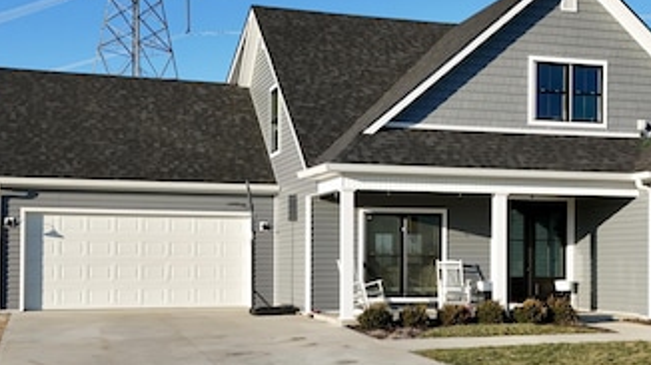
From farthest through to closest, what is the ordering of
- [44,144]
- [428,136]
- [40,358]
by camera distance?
1. [44,144]
2. [428,136]
3. [40,358]

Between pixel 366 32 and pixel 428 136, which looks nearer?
pixel 428 136

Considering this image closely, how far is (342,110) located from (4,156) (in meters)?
7.05

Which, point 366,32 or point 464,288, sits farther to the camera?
point 366,32

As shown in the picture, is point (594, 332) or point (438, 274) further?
point (438, 274)

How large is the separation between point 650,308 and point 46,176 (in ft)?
40.0

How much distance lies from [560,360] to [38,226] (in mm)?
11890

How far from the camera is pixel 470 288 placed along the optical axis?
1607cm

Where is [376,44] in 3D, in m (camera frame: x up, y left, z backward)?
(3.28, -1.23, -20.72)

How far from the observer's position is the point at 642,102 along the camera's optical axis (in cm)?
1725

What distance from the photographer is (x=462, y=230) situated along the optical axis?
1765 centimetres

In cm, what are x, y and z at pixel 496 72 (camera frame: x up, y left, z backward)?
(211, -330, -1657)

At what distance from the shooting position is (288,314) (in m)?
17.5

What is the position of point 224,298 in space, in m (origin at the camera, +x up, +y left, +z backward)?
(-2.59, 2.25, -19.07)

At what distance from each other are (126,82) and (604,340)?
14.5m

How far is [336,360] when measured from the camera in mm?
10743

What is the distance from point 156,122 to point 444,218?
751 centimetres

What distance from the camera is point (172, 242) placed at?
742 inches

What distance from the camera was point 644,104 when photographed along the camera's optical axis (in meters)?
17.3

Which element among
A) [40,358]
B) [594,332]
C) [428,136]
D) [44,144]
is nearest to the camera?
[40,358]

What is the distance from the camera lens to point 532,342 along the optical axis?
12011 mm

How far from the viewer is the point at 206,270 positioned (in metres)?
19.0

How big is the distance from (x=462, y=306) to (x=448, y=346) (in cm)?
284
